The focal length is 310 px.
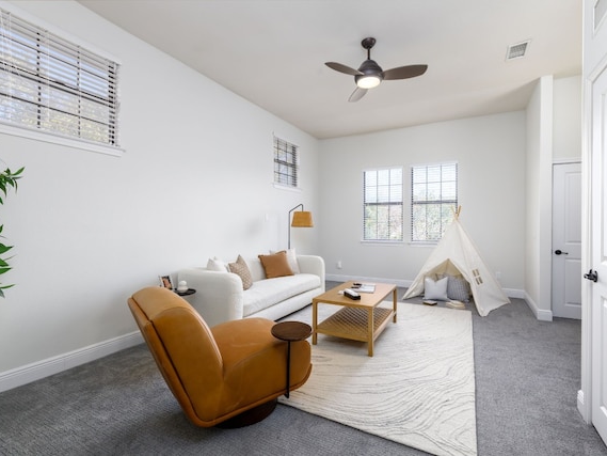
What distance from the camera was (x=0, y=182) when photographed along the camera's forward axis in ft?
6.36

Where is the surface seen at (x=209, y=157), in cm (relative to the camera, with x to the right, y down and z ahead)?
(-121, -91, 400)

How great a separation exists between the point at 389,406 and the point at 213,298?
1.84 m

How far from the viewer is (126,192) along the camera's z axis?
3009 mm

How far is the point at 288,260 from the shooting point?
15.4ft

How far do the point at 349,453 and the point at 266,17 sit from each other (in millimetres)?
3347

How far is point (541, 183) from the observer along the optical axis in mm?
4034

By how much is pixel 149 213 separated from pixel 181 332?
6.76ft

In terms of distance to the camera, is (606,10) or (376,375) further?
(376,375)

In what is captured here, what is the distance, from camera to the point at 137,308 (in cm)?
177

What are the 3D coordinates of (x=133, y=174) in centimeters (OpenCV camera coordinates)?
(-169, -53, 308)

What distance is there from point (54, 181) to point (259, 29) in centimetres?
225

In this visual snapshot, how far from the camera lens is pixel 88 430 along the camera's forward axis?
1808mm

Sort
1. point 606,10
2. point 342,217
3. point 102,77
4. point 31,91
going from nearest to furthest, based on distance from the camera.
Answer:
point 606,10 → point 31,91 → point 102,77 → point 342,217

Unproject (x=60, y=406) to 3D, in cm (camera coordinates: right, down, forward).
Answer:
(-162, 118, 205)

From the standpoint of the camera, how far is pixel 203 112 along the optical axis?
389 centimetres

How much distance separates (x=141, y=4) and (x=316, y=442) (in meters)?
3.53

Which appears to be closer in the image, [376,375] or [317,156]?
[376,375]

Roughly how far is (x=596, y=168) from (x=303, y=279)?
3.23 meters

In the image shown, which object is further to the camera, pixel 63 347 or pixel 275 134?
pixel 275 134

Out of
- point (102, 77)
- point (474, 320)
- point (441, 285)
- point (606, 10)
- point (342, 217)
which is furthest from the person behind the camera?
point (342, 217)

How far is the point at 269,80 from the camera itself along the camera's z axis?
4.03 m

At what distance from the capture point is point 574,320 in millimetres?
3906
